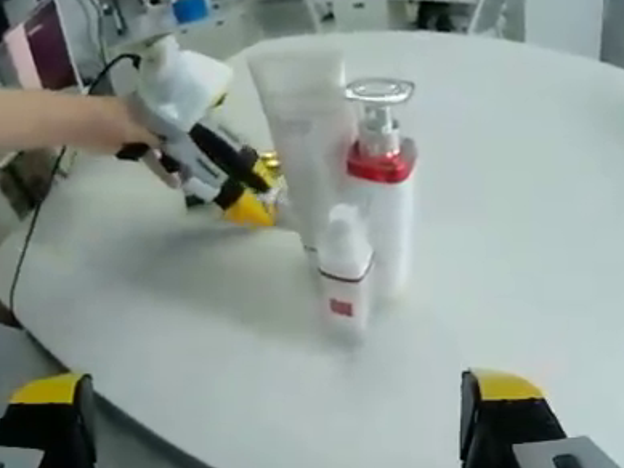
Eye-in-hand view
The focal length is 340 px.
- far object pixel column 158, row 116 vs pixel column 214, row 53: pixel column 214, row 53
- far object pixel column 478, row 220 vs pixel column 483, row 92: pixel column 483, row 92
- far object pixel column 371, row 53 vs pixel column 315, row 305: pixel column 371, row 53
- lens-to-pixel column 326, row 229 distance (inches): 7
